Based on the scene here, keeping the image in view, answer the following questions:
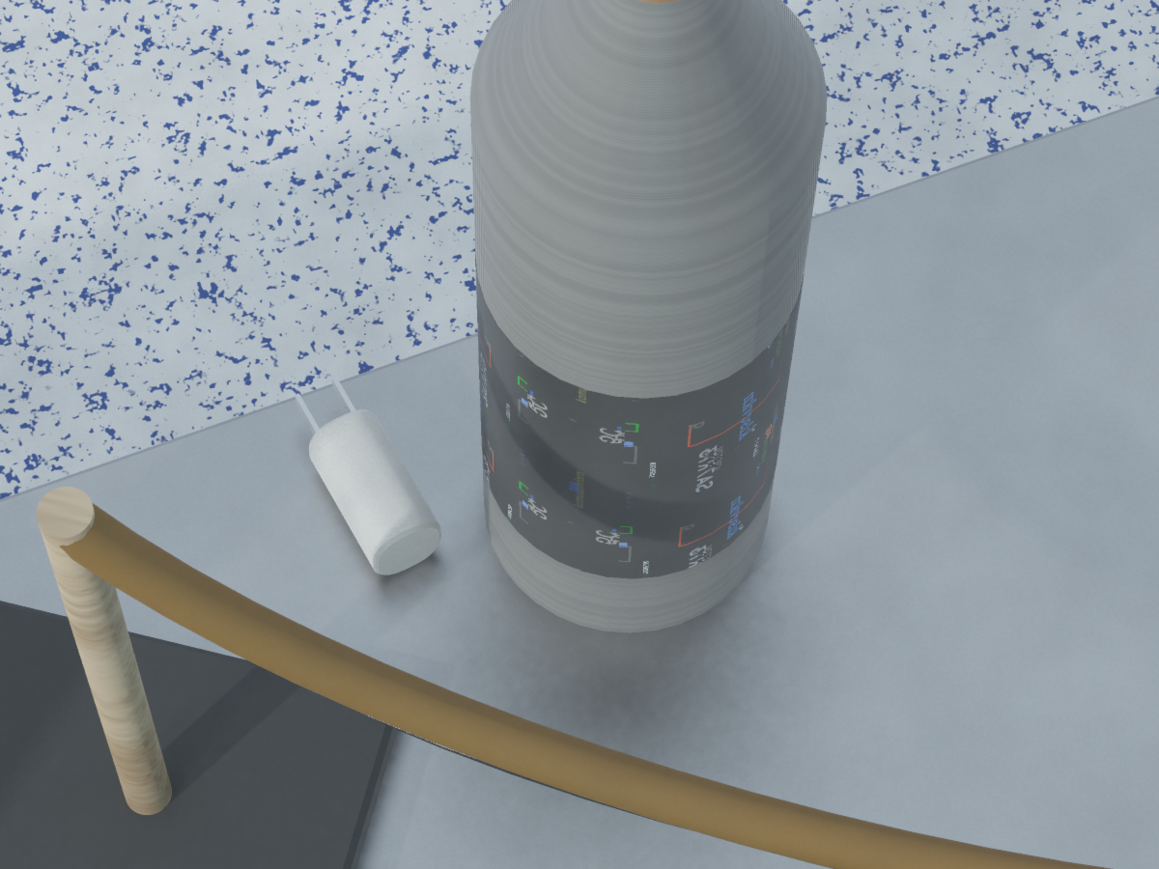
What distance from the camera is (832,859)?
85.6 cm

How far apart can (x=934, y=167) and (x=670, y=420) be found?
3.179 ft

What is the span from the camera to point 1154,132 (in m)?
1.089

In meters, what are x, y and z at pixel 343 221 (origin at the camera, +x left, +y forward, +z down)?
(0.128, 1.805, -0.116)

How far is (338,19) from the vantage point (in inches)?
73.38

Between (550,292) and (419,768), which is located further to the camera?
(419,768)

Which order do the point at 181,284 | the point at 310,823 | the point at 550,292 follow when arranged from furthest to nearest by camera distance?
the point at 181,284 → the point at 310,823 → the point at 550,292

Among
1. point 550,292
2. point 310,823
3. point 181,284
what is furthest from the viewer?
point 181,284

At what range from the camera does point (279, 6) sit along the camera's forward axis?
6.127 feet

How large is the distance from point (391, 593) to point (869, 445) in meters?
0.156

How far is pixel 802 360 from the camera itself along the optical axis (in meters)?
1.050

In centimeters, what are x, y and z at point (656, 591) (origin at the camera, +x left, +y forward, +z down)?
(-2.3, 98.2, 4.6)

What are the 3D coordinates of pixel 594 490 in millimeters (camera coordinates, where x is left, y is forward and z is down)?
(-4, 922, 15)

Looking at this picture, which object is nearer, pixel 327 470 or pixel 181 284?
pixel 327 470

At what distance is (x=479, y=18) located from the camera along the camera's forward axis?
1865mm

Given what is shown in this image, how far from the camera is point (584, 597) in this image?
98.9cm

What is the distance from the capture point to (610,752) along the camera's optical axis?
33.79 inches

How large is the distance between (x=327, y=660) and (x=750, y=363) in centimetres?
13.7

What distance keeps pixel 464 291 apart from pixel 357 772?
0.835 m

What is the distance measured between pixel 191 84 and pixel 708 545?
942mm

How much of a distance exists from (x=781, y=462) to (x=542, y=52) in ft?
0.902

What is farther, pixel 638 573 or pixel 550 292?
pixel 638 573

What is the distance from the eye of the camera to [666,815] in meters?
0.858
